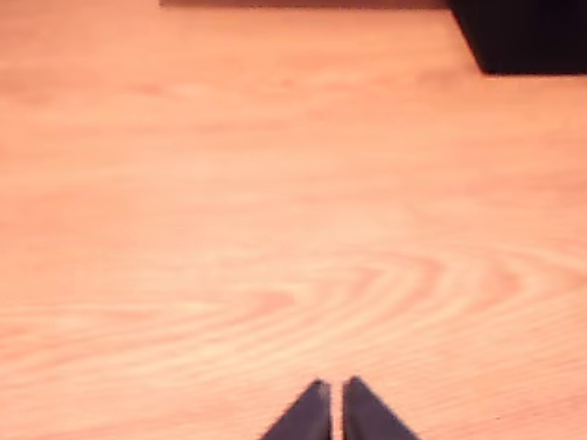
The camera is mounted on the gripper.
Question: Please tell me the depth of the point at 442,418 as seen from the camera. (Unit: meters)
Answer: 0.274 m.

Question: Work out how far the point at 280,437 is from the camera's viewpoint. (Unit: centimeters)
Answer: 10.9 cm.

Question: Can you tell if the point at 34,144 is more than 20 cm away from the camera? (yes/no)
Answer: Yes.

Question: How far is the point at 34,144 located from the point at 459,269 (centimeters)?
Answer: 20.2 cm.

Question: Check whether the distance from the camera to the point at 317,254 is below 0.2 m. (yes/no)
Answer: No.

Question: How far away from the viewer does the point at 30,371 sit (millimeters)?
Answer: 285 mm.

